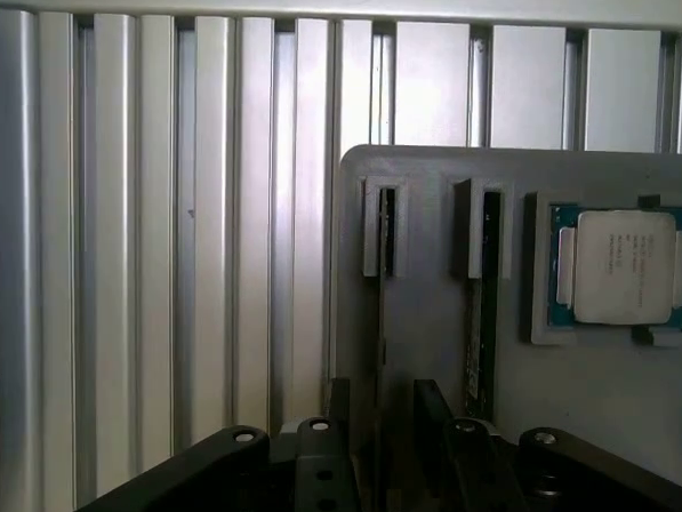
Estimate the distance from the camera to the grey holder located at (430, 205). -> roughly 17.6 centimeters
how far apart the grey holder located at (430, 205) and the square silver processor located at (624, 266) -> roughly 7.5 centimeters
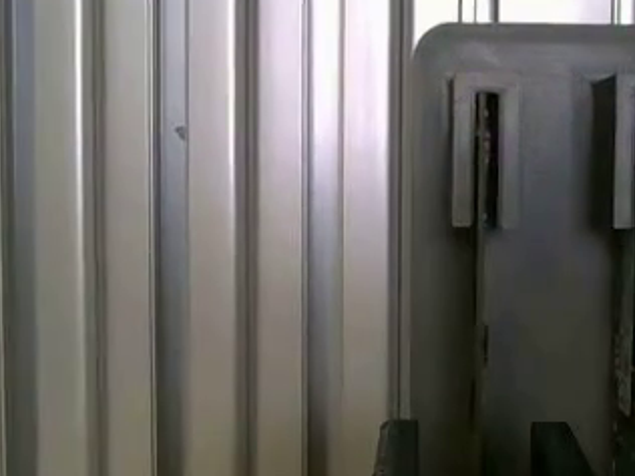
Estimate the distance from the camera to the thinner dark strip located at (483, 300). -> roughly 19.6 centimeters
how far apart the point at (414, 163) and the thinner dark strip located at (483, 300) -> roughly 3.9 centimeters
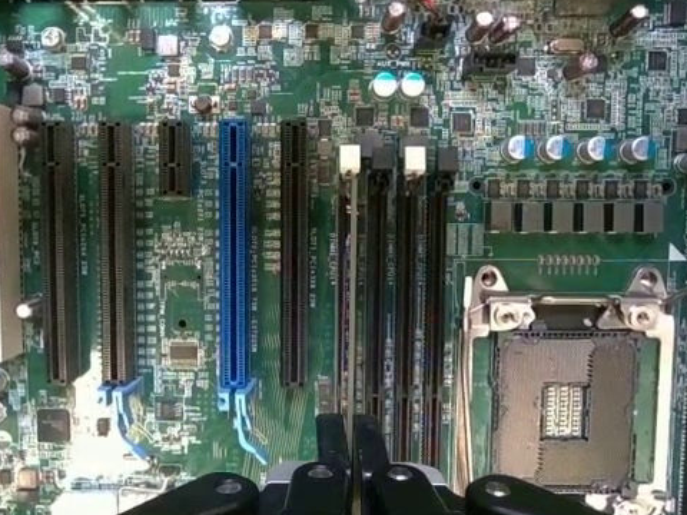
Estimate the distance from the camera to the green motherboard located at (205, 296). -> roughly 19.6 centimeters
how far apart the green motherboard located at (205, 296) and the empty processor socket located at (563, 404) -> roughly 13.2 centimeters
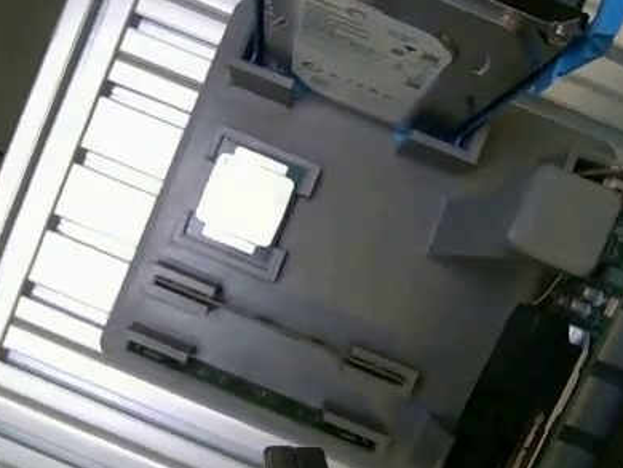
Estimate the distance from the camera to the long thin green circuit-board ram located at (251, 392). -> roughly 31.9 centimeters
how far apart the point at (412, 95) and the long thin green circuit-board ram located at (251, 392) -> roughly 16.4 centimeters
